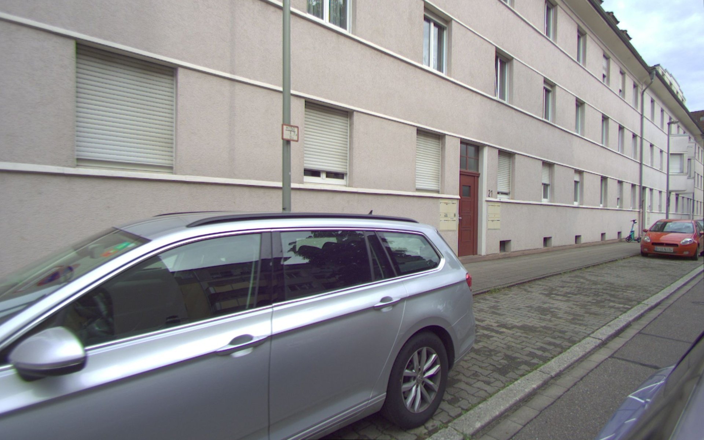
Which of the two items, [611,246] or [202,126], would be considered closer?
[202,126]

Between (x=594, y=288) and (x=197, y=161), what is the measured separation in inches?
314

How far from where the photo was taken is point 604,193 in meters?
19.0

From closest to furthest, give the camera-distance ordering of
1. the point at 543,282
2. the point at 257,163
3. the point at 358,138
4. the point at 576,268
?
the point at 257,163 < the point at 358,138 < the point at 543,282 < the point at 576,268

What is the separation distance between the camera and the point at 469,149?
415 inches

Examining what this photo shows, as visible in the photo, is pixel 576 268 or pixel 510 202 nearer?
pixel 576 268

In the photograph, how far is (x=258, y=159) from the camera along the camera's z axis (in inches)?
240

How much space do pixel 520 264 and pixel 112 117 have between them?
995 cm

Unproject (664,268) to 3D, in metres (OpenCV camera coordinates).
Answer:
(9.33, 1.48, 10.69)

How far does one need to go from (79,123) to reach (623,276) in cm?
1144

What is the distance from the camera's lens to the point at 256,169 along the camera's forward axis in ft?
19.9

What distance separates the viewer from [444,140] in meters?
9.53

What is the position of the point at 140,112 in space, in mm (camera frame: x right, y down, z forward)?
(-2886, -1397, 5084)

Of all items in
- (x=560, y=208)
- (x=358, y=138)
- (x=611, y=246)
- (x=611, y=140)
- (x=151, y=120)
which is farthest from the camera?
(x=611, y=140)

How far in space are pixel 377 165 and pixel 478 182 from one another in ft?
14.9

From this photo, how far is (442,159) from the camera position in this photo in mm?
9634

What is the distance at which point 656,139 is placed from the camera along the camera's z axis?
25.3 m

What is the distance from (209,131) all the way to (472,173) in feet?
25.5

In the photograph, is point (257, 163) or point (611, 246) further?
point (611, 246)

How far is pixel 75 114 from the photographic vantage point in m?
4.49

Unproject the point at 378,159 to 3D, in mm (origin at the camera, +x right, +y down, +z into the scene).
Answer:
(691, -1175, 7939)

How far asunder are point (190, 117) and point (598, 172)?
1882cm

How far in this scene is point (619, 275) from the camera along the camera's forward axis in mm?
9194
